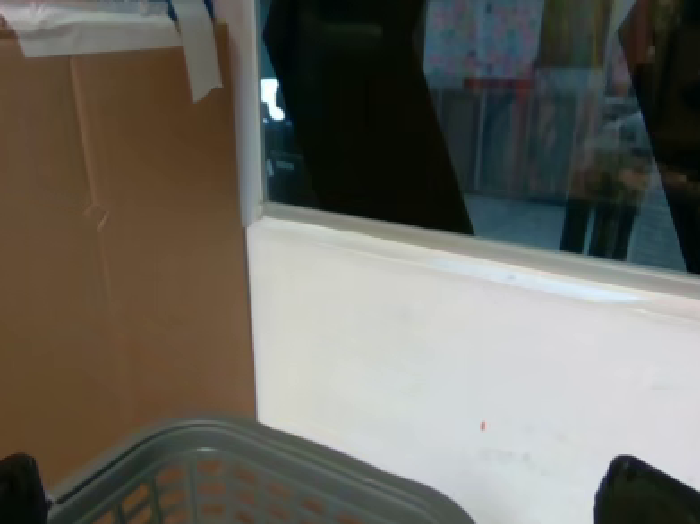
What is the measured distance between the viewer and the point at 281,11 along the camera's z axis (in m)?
0.732

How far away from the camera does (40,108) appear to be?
513mm

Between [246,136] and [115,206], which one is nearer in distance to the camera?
[115,206]

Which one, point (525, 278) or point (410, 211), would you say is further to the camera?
point (410, 211)

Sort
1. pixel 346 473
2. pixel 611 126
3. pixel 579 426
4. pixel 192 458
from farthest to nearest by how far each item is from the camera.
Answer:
pixel 579 426
pixel 611 126
pixel 192 458
pixel 346 473

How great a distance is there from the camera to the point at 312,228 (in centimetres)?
75.2

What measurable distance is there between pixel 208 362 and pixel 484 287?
37.6 centimetres

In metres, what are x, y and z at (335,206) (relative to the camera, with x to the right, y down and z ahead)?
(-0.020, -0.072, 0.766)

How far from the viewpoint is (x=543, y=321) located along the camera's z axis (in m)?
0.610

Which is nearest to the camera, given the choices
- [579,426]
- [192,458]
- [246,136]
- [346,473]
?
[346,473]

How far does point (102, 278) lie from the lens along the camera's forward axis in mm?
602

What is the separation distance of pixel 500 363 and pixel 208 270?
0.373m

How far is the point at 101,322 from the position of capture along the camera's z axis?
1.999 ft

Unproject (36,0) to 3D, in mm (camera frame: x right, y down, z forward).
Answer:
(-275, -229, 499)

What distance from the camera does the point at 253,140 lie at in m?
0.765

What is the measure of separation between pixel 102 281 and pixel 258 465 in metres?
0.272

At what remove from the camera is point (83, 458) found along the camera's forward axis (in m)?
0.619

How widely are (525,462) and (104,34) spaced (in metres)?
0.635

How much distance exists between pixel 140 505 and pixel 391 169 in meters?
0.455

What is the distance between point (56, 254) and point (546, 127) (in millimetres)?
504

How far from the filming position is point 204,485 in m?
0.498

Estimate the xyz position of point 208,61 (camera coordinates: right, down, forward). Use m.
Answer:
(-0.166, -0.234, 0.678)

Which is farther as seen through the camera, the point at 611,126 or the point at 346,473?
the point at 611,126
